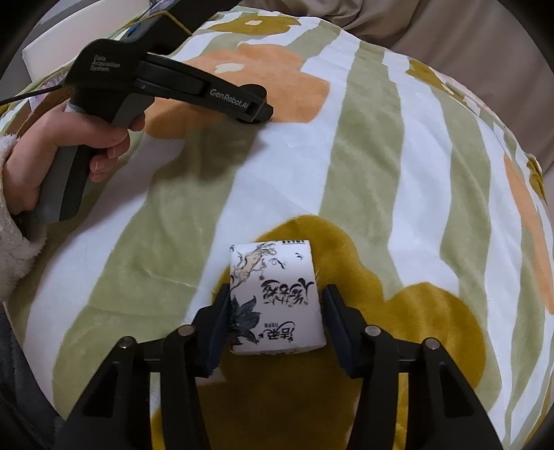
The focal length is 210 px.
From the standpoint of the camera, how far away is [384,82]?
21.5 centimetres

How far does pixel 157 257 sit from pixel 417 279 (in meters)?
0.191

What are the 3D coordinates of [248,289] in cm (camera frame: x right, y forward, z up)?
(-1.4, 10.6, -2.7)

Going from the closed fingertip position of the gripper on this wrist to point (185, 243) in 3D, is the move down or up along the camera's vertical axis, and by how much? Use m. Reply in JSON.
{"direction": "up", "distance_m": 0.031}

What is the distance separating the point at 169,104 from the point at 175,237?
17.2cm

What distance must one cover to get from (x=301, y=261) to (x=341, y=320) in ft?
0.134

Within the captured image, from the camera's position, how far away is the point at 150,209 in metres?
0.141

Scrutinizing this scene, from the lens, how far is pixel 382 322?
0.361 feet

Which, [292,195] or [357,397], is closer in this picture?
[357,397]

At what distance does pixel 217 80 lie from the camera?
0.092m

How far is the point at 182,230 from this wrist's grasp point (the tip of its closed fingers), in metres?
0.076

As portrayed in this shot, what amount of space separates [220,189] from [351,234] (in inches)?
4.14

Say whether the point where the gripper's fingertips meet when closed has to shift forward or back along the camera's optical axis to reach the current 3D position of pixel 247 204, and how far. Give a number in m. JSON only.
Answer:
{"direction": "forward", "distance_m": 0.021}

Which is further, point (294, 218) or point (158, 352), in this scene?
point (294, 218)

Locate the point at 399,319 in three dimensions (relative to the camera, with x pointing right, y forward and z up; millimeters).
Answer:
(80, 113, -54)

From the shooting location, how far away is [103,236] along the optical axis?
0.425 ft

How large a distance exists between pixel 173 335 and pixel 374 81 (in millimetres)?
344

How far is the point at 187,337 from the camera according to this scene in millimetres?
71

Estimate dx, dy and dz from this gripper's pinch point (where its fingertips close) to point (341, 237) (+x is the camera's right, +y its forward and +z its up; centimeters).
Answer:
(4.1, 0.4, 3.5)

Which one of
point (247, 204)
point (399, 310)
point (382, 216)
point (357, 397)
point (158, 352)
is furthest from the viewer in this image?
point (382, 216)

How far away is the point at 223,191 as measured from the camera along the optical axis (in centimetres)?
15.3

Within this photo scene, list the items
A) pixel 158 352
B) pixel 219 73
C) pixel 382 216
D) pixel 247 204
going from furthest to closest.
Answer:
pixel 219 73 → pixel 382 216 → pixel 247 204 → pixel 158 352

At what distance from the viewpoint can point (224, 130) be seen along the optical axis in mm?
182

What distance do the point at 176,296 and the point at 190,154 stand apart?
12.1 centimetres

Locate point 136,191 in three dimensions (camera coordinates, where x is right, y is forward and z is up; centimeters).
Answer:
(-11.8, 15.1, 3.7)

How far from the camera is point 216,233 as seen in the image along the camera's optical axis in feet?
0.451
